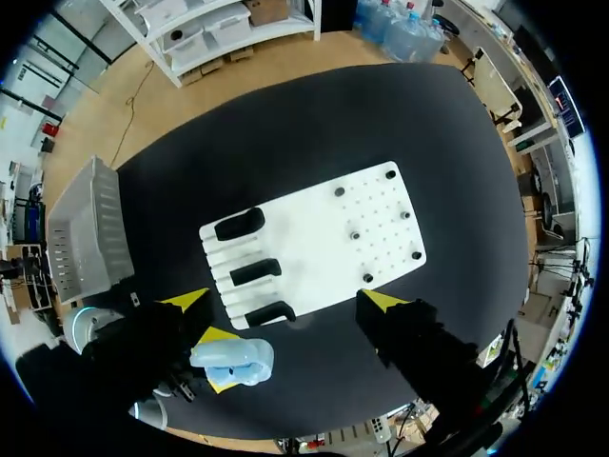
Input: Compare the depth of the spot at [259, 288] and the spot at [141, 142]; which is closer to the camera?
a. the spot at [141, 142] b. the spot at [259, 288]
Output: b.
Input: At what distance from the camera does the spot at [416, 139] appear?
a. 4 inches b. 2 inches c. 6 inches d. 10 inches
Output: d.
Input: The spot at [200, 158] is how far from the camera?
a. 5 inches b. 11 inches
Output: b.
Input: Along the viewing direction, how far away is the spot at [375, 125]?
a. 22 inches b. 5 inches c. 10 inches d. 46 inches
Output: c.
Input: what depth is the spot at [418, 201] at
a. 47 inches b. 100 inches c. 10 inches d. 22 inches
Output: c.
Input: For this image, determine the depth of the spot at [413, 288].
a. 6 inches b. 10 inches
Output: b.
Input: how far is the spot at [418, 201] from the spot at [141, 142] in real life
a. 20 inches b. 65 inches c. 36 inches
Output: b.
